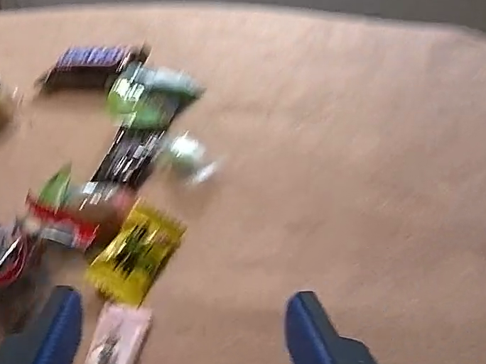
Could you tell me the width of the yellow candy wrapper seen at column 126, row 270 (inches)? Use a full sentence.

A gripper closing on the yellow candy wrapper seen at column 126, row 270 needs an opening of about 1.0 inches.

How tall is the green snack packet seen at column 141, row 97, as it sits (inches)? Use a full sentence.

In this pose, the height of the green snack packet seen at column 141, row 97 is 0.9 inches.

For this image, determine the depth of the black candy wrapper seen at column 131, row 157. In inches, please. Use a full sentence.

The camera is separated from the black candy wrapper seen at column 131, row 157 by 9.4 inches.

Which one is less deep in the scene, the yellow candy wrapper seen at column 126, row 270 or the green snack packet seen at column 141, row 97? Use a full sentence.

Looking at the yellow candy wrapper seen at column 126, row 270 and the green snack packet seen at column 141, row 97, the camera sits closer to the yellow candy wrapper.

